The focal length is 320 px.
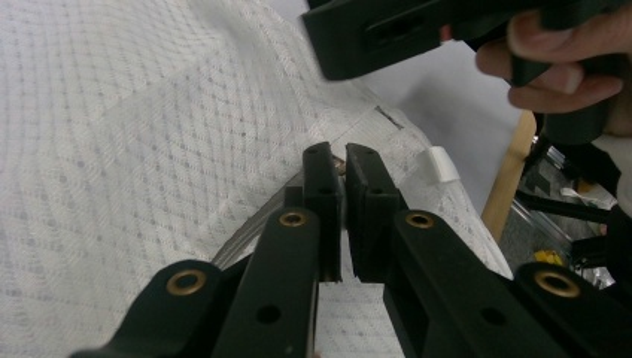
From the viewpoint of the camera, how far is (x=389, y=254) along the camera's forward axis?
0.081 m

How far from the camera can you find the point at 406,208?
0.286 feet

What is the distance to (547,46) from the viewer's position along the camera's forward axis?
11.1cm

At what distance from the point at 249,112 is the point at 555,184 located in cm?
168.8

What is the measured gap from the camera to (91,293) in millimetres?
118

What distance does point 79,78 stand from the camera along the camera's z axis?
0.139m

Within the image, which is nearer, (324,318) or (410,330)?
(410,330)

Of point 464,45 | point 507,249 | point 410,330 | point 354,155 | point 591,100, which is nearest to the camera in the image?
point 410,330

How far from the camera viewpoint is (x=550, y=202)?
121.6 cm

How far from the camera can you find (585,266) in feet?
3.975

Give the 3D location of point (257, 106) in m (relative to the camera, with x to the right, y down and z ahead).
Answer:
(-0.029, -0.036, 0.162)

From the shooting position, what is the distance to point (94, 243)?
0.122 meters

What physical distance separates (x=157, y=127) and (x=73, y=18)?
2.76 inches

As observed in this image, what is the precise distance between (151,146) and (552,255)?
1447 millimetres

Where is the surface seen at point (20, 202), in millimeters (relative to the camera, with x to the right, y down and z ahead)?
(-107, 9, 116)

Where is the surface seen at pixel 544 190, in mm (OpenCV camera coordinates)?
(993, 51, 1380)

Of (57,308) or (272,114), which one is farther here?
(272,114)

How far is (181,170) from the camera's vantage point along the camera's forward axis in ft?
0.467

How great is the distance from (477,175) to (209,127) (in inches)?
7.10

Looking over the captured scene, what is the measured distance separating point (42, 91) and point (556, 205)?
1.492 metres

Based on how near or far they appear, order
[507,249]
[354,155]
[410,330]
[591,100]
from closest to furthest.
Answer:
[410,330]
[354,155]
[591,100]
[507,249]

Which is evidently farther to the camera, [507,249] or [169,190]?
[507,249]

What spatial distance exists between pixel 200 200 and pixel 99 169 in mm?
41
